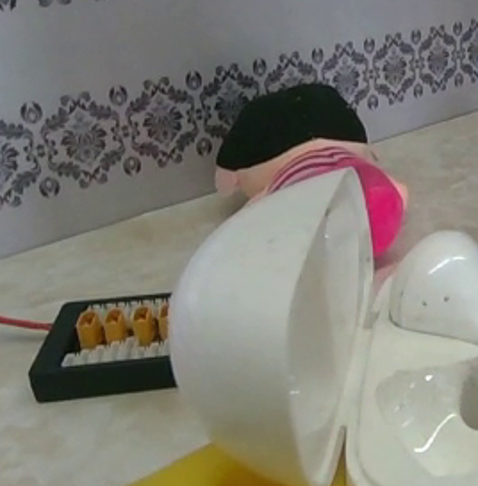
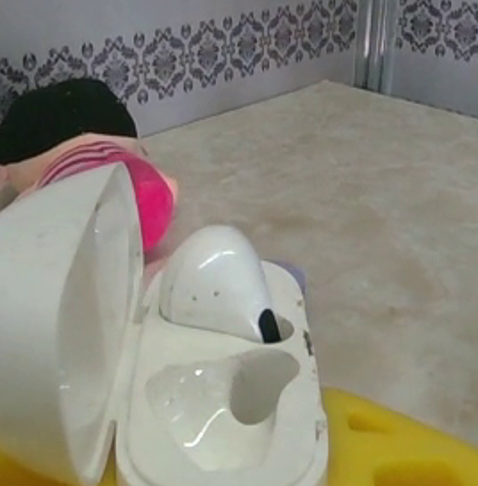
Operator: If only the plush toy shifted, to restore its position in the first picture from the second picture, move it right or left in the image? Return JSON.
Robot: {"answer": "right"}
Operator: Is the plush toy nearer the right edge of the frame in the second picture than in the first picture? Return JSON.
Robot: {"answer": "no"}
